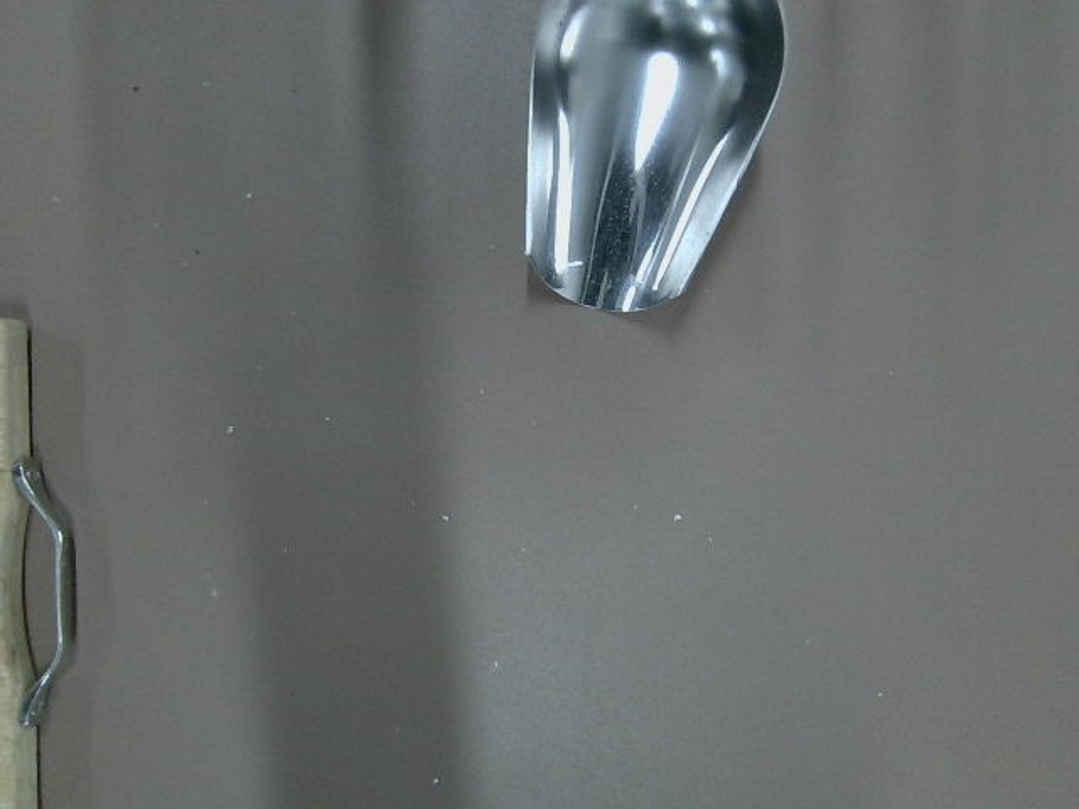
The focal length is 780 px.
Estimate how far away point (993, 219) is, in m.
0.338
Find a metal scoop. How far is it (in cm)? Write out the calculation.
Location: (653, 145)
Opposite edges: (526, 151), (752, 158)
Apparent size = √((752 − 526)² + (158 − 151)²) = 226 px
Actual size ≈ 9.2 cm
Depth = focal length × actual size ÷ apparent size = 780 × 9.2 ÷ 226 = 31.8 cm
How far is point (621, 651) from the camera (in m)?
0.347
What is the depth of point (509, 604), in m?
0.347
